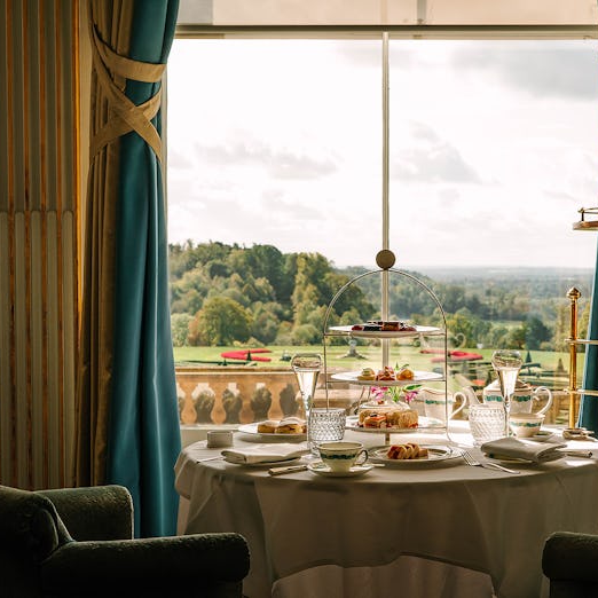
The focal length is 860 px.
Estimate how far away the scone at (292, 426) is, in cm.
270.9
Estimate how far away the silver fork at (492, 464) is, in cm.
234.0
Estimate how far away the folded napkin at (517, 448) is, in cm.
235.0
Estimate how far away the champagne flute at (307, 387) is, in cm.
262.9
